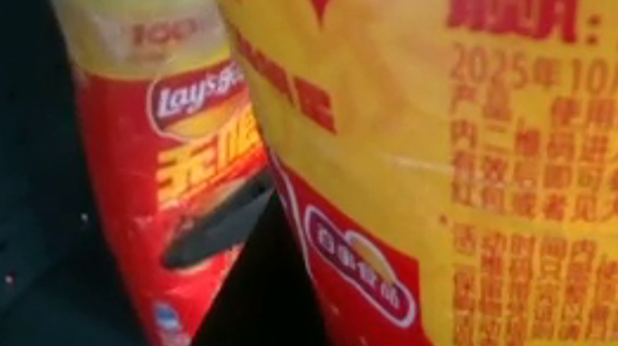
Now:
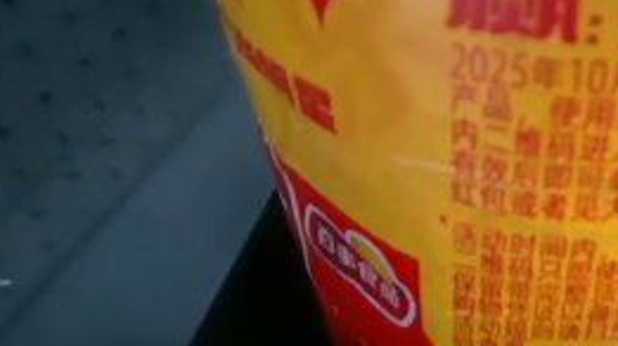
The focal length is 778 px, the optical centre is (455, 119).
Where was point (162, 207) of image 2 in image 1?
hidden
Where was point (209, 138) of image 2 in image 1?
hidden
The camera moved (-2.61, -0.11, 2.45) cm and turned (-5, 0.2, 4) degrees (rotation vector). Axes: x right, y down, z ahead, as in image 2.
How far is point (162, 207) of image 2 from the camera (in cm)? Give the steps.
Same point in image 1: hidden, so can't triangulate
Depth ≈ 40.4 cm
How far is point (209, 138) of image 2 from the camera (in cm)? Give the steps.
Same point in image 1: hidden, so can't triangulate
Depth ≈ 44.8 cm
